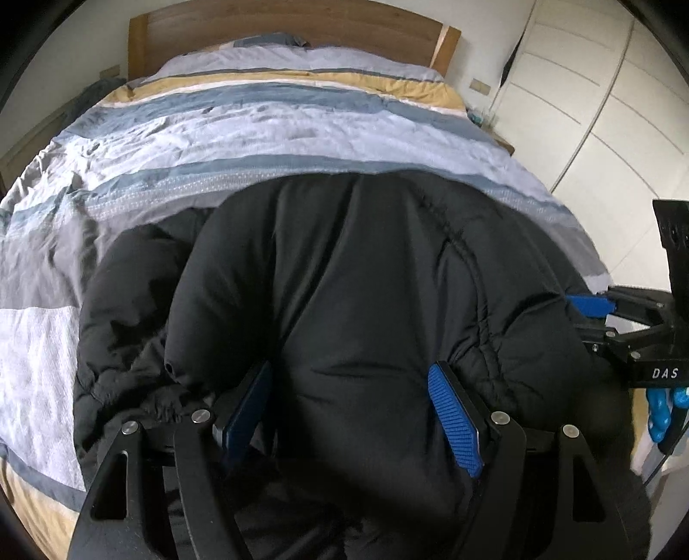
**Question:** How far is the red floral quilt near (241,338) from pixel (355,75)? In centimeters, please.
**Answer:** Red floral quilt not visible

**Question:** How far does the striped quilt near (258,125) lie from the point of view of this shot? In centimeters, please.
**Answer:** 43.6 centimetres

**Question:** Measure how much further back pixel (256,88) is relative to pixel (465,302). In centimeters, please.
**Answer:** 50.0 centimetres

